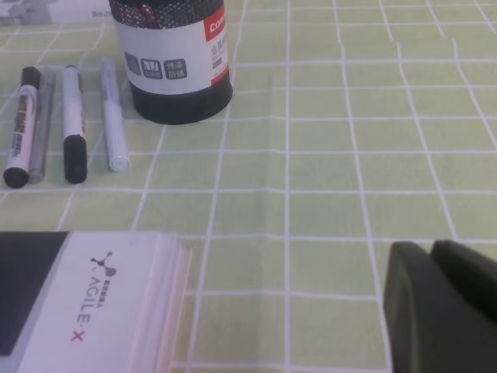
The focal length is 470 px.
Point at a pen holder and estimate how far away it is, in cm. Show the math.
Position in the image: (172, 62)
Endpoints: (125, 64), (228, 53)
Span in pixels = sqrt((228 - 125)^2 + (64 - 53)^2) = 104 px
Physical span: about 7.5 cm
Distance = focal length * physical span / span in pixels = 470 * 7.5 / 104 = 33.9 cm
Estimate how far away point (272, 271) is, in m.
0.26
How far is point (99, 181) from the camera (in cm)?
32.1
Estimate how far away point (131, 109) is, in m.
0.38
